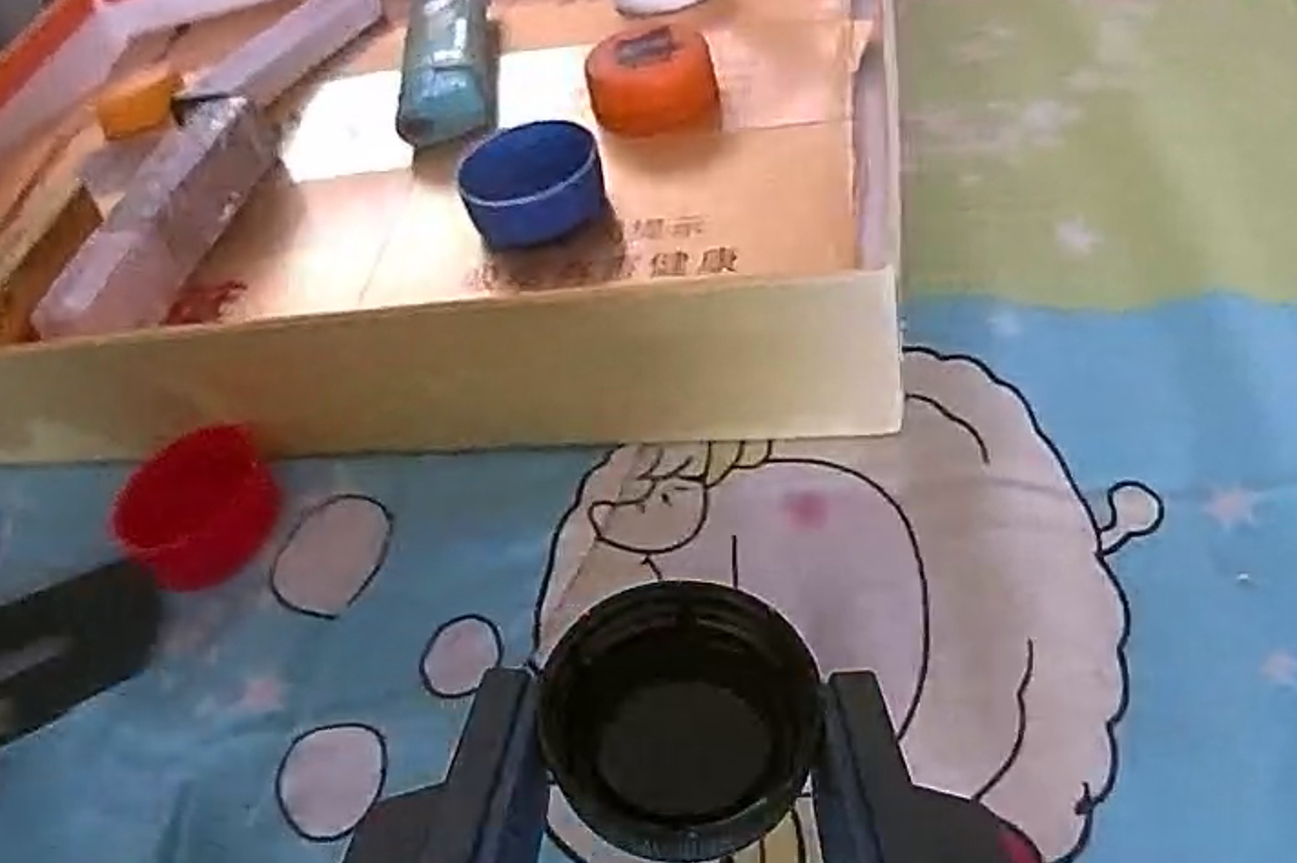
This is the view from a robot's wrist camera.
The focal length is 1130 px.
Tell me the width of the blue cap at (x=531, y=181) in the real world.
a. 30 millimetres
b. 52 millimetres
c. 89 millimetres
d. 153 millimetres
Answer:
a. 30 millimetres
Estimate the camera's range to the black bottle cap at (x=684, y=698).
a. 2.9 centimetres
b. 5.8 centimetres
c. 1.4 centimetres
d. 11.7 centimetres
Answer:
d. 11.7 centimetres
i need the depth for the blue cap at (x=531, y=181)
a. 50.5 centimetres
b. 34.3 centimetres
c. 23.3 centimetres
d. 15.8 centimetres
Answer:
c. 23.3 centimetres
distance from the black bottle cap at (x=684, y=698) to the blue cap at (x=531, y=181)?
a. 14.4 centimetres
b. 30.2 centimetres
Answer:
a. 14.4 centimetres
